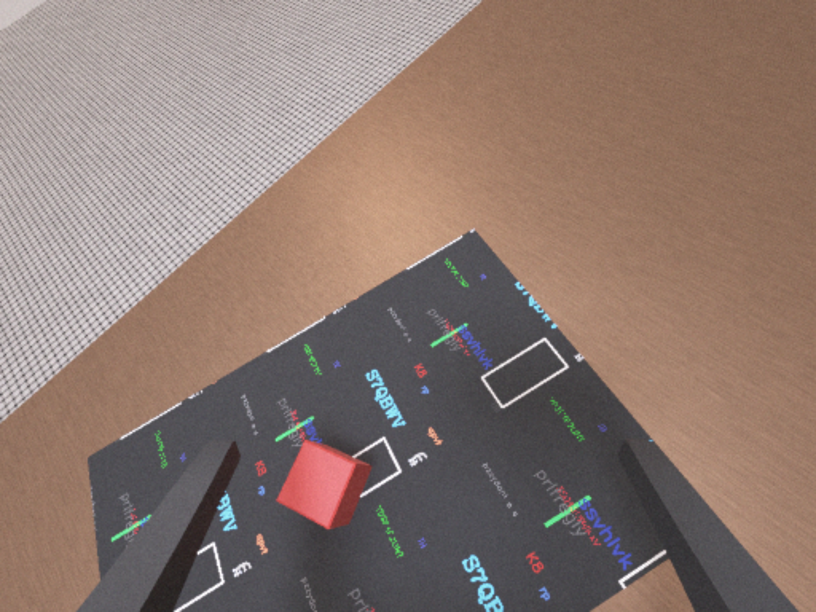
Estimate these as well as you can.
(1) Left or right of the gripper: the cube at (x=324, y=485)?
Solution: Should be left.
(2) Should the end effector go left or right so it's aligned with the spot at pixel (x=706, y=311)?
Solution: Going by the photo, right.
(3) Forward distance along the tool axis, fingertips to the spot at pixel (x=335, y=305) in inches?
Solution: Something like 5 in.
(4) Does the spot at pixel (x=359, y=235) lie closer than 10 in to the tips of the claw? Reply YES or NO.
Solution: YES
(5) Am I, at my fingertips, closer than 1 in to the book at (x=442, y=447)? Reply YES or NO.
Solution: NO
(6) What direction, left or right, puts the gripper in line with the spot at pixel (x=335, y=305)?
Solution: I'd say left.
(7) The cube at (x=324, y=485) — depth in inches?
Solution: Estimated at 5 in.
